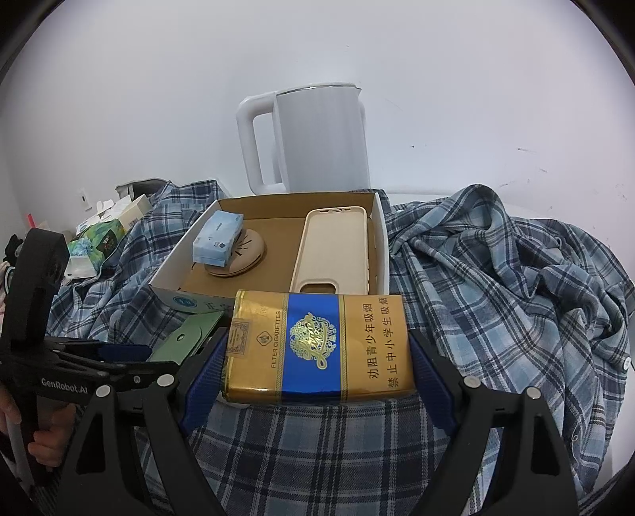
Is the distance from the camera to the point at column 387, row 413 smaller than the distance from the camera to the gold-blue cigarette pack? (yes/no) no
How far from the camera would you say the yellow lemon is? no yellow lemon visible
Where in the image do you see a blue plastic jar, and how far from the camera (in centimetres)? no blue plastic jar in view
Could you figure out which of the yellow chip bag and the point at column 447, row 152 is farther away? no yellow chip bag visible
